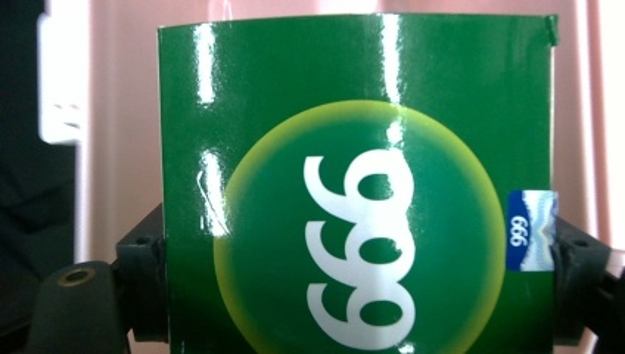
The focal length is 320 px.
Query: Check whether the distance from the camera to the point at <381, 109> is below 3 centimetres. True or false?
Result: false
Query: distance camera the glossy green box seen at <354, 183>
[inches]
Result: approximately 2.4 inches
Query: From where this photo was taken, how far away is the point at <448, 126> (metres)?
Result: approximately 0.061 metres
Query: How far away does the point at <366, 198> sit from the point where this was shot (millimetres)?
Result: approximately 62 millimetres
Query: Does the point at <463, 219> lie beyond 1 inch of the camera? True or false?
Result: true
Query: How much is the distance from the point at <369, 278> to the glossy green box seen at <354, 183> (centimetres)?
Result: approximately 1.9 centimetres
